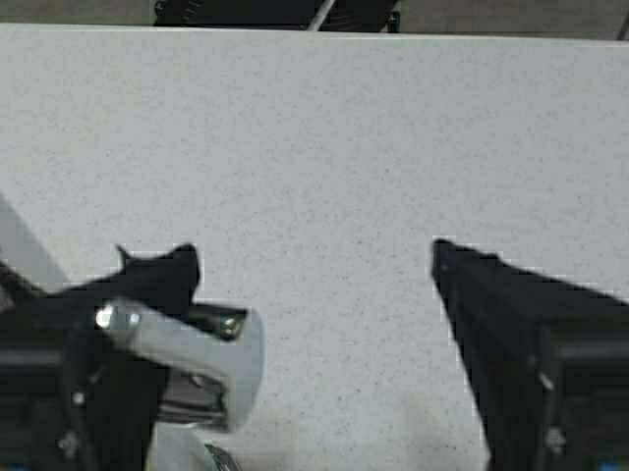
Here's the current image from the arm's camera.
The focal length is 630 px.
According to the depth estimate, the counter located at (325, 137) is 50.6 centimetres from the camera.
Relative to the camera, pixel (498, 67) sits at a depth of 53.9 centimetres.
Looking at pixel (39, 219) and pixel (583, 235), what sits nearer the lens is pixel (583, 235).
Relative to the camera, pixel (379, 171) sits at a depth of 47.7 centimetres.
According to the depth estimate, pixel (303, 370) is 38.0 centimetres from the camera.
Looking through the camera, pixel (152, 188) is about 49.0 centimetres away.
